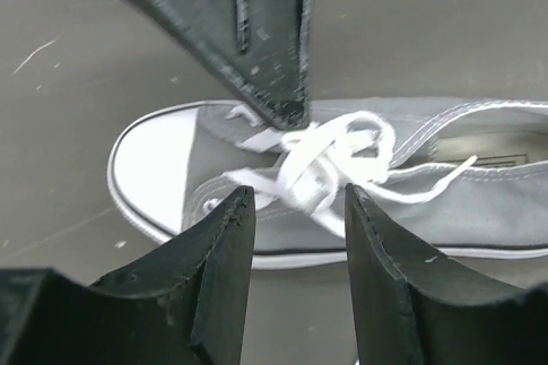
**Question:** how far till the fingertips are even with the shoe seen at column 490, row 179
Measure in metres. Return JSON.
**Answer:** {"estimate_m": 0.029}

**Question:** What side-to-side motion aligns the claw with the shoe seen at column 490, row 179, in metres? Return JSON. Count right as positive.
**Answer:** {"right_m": 0.083}

